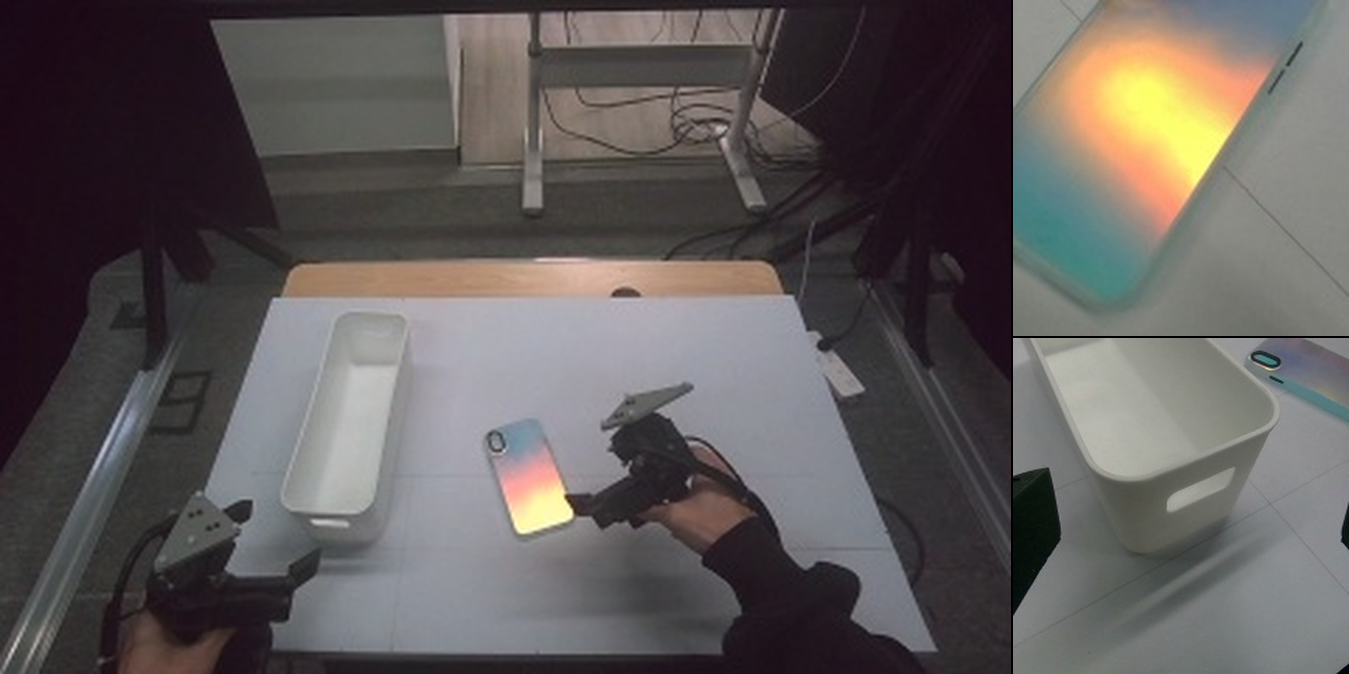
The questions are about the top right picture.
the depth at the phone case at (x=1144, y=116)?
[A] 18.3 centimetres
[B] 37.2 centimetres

[A] 18.3 centimetres

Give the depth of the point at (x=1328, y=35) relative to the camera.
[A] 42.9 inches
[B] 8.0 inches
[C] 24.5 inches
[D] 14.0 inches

[B] 8.0 inches

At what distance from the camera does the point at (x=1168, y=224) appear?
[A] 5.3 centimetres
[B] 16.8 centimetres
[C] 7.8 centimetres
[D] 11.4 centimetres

[B] 16.8 centimetres

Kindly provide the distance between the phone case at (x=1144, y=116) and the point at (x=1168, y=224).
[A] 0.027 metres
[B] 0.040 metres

[B] 0.040 metres

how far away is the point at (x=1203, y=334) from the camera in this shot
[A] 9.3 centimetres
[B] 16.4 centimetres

[B] 16.4 centimetres

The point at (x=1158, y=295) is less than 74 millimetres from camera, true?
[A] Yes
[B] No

[B] No

